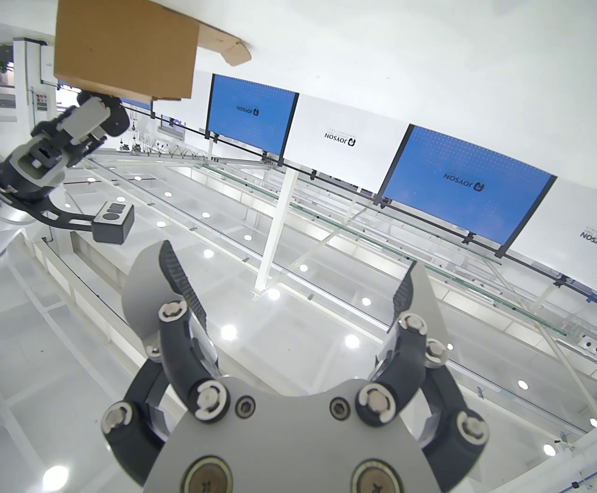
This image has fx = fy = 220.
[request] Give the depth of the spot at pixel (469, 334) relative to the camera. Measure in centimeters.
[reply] Around 498 cm.
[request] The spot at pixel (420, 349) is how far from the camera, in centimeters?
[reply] Around 8 cm.
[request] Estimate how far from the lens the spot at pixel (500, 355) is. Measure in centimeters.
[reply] Around 473 cm.
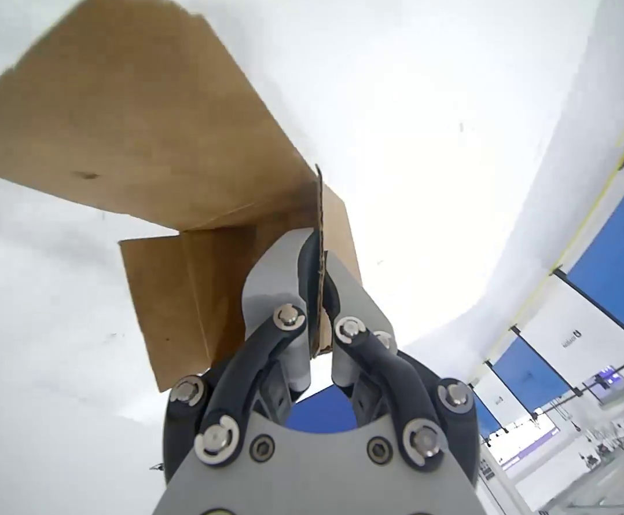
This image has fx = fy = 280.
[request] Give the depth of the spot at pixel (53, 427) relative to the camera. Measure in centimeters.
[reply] Around 30 cm.
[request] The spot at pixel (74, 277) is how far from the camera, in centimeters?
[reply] Around 19 cm.
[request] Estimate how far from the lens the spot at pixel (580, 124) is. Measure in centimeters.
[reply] Around 147 cm.
